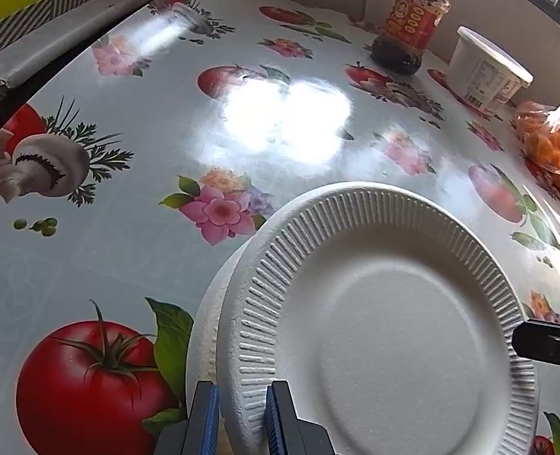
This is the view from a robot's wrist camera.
The spot at pixel (189, 85) sits 28.2 cm from the camera.
The distance between the lens and the spot at pixel (215, 111) is 26.5 cm.
Taking depth into account, the spot at pixel (292, 449) and the spot at pixel (382, 390) are 7.4 cm apart.
Measured from the camera, the spot at pixel (383, 440) sits behind the spot at pixel (292, 449) by 5.0 cm.
The distance between the lens and the spot at pixel (455, 390) is 15.1 cm.
The estimated depth of the spot at pixel (270, 8) from the camera is 48.0 cm.
In this image, the depth of the spot at pixel (382, 390) is roughly 14.1 cm.
The spot at pixel (455, 390) and the spot at pixel (270, 8) are 51.5 cm apart.
